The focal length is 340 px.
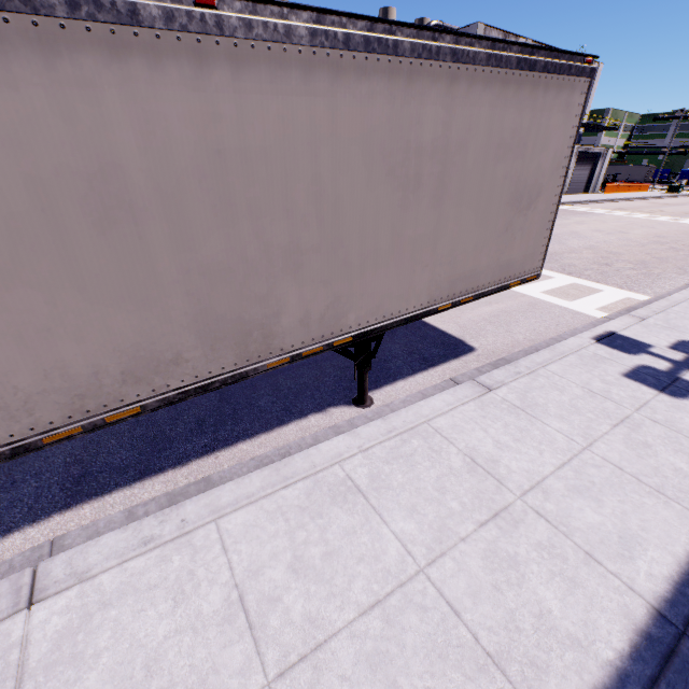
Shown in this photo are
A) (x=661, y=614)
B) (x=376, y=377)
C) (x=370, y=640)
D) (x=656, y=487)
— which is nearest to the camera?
(x=370, y=640)

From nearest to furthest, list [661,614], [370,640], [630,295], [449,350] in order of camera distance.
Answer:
[370,640], [661,614], [449,350], [630,295]

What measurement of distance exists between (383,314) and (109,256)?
2727 mm

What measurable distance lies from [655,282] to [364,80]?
39.8ft

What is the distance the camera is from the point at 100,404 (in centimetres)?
280

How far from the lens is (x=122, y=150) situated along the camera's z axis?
2.23 meters

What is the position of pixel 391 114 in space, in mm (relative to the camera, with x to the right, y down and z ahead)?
(425, -2088, 3129)

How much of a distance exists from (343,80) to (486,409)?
388cm

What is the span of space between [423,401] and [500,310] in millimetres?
4804

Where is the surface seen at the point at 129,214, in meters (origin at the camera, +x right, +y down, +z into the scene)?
(-1.49, -0.90, 2.39)

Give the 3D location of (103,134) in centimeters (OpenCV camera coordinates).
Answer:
(-151, -132, 216)

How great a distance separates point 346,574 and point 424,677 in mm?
763

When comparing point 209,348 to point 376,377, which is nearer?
point 209,348

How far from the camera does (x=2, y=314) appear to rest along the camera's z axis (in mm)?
2250

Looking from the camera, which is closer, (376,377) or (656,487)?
(656,487)

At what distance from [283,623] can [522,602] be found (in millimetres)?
1712

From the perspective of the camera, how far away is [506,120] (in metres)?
3.90

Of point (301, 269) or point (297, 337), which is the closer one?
point (301, 269)

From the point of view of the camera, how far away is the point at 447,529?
298 cm

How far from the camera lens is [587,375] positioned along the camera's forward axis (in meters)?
5.25

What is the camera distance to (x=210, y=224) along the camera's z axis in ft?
8.84

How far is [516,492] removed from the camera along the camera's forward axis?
333cm

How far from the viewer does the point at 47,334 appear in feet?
7.95
